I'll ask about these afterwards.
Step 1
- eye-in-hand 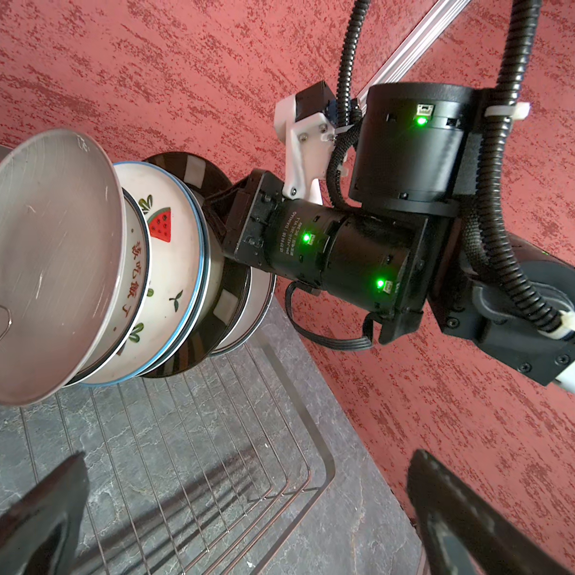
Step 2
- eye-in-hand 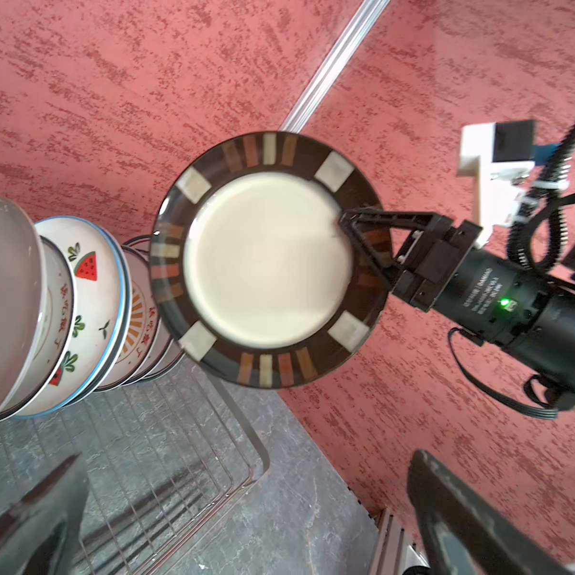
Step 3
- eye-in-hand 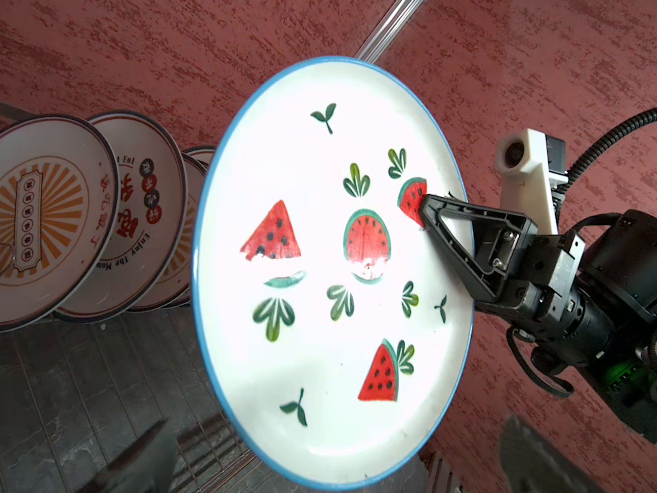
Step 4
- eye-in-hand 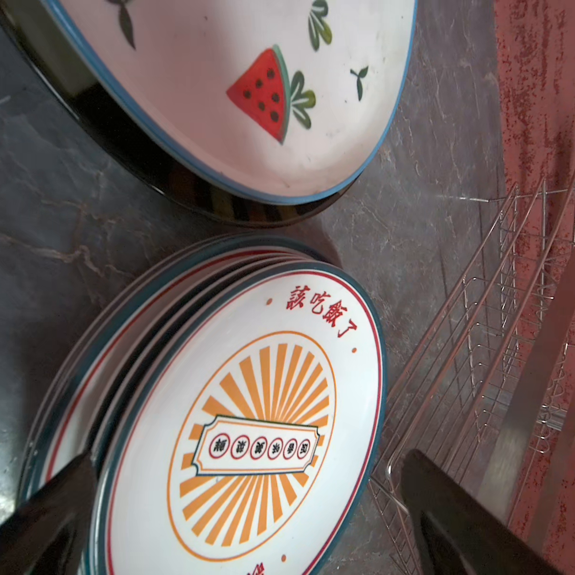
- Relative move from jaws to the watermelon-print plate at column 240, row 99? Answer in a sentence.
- Go 1 millimeter to the left, 92 millimeters up and 82 millimeters forward.
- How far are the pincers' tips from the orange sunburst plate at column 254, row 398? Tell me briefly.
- Approximately 70 millimeters.
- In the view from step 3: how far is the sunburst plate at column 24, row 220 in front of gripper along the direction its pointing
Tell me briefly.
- Approximately 209 millimeters.
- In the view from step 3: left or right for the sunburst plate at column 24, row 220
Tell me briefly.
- Hmm, left.
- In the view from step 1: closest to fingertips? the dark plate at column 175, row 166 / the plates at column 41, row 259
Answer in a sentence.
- That's the plates.
